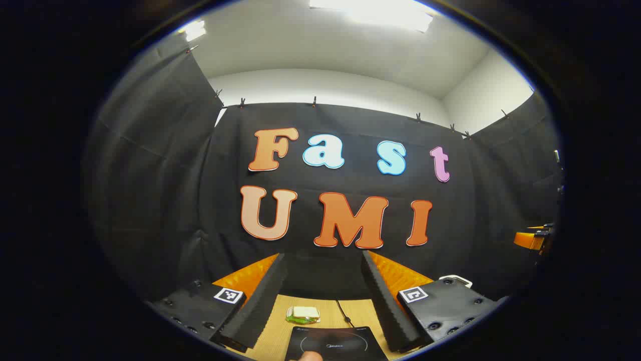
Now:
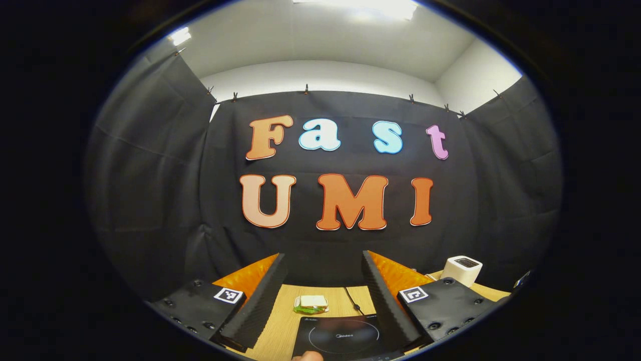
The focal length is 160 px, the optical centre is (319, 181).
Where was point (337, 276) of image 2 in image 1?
[330, 290]
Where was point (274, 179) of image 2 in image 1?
[275, 193]
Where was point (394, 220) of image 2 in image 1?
[391, 240]
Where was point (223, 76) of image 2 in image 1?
[231, 79]
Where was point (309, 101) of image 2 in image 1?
[316, 115]
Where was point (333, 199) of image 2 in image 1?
[333, 217]
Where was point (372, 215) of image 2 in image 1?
[369, 234]
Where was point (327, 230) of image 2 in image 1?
[324, 247]
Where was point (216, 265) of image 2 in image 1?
[210, 272]
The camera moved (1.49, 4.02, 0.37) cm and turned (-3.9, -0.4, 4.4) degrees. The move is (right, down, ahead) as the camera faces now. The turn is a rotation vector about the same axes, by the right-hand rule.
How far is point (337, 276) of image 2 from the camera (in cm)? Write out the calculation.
Same point in image 1: (330, 290)
Lens distortion: too large to triangulate
Estimated depth ≈ 69.8 cm
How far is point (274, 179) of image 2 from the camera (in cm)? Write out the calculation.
Same point in image 1: (275, 193)
Lens distortion: small
Corrected for the turn = (275, 193) rotated by (3.9, 0.4, -4.4) degrees = (277, 185)
Disparity in y = 185 - 179 = 6 px, too small to triangulate
Estimated depth ≈ 79.4 cm
